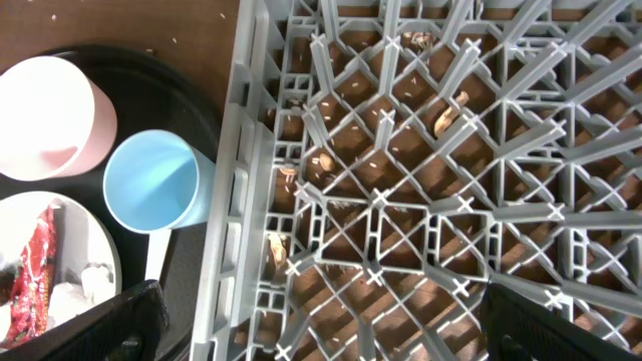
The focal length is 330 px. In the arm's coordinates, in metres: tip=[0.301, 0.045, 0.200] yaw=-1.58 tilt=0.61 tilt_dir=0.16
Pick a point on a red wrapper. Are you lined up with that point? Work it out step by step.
Red wrapper: at (32, 289)
Spot straight below the gripper: (344, 257)
Error right in the picture: about -0.301 m
Error up in the picture: about -0.036 m
Picture right, in the arm's axes = (cos(yaw), sin(yaw)) = (cos(-1.58), sin(-1.58)) = (-0.009, -1.000)
Picture up, in the arm's axes = (-sin(yaw), cos(yaw)) = (1.000, -0.009)
Move = error right * picture right + error up * picture up = -0.301 * (-0.009, -1.000) + (-0.036) * (1.000, -0.009) = (-0.033, 0.301) m
Target = tip + move = (0.301, 0.045) + (-0.033, 0.301) = (0.268, 0.346) m
Length of the move = sqrt((-0.033)^2 + 0.301^2) = 0.303 m
Lined up (within 0.02 m)? 0.303 >= 0.02, so no
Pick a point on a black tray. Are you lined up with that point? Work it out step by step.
Black tray: at (158, 101)
Spot straight below the gripper: (344, 257)
Error right in the picture: about -0.194 m
Error up in the picture: about 0.155 m
Picture right, in the arm's axes = (cos(yaw), sin(yaw)) = (cos(-1.58), sin(-1.58)) = (-0.009, -1.000)
Picture up, in the arm's axes = (-sin(yaw), cos(yaw)) = (1.000, -0.009)
Move = error right * picture right + error up * picture up = -0.194 * (-0.009, -1.000) + 0.155 * (1.000, -0.009) = (0.157, 0.193) m
Target = tip + move = (0.301, 0.045) + (0.157, 0.193) = (0.458, 0.238) m
Length of the move = sqrt(0.157^2 + 0.193^2) = 0.249 m
Lined up (within 0.02 m)? 0.249 >= 0.02, so no
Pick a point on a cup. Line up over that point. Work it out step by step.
Cup: at (58, 124)
Spot straight below the gripper: (344, 257)
Error right in the picture: about -0.308 m
Error up in the picture: about 0.133 m
Picture right, in the arm's axes = (cos(yaw), sin(yaw)) = (cos(-1.58), sin(-1.58)) = (-0.009, -1.000)
Picture up, in the arm's axes = (-sin(yaw), cos(yaw)) = (1.000, -0.009)
Move = error right * picture right + error up * picture up = -0.308 * (-0.009, -1.000) + 0.133 * (1.000, -0.009) = (0.136, 0.307) m
Target = tip + move = (0.301, 0.045) + (0.136, 0.307) = (0.437, 0.352) m
Length of the move = sqrt(0.136^2 + 0.307^2) = 0.336 m
Lined up before moving (within 0.02 m)? 0.336 >= 0.02, so no
